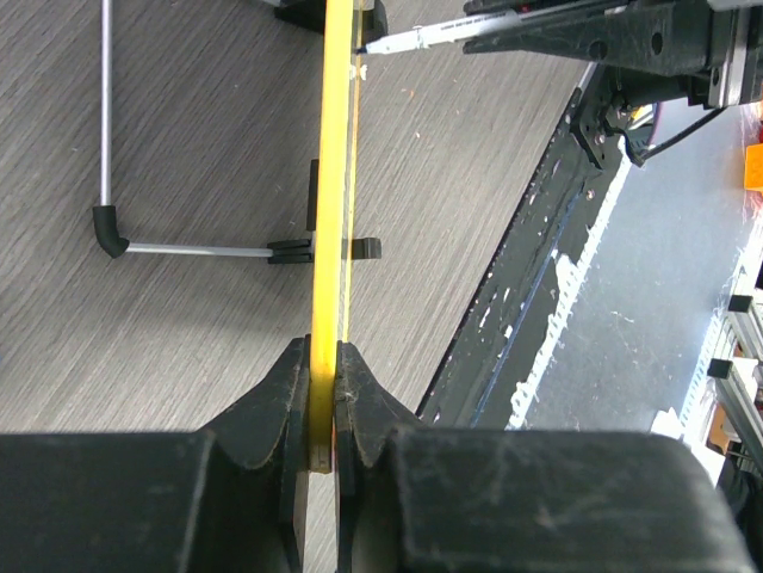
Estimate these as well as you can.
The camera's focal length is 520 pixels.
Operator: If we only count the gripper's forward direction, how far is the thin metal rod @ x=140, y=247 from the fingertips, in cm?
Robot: 10.5 centimeters more.
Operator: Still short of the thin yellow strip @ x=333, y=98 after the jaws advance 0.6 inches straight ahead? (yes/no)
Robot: Yes.
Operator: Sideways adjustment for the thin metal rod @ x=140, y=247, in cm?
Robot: Looks like 9.4 centimeters left.
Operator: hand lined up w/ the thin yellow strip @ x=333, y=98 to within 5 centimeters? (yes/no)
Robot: No.
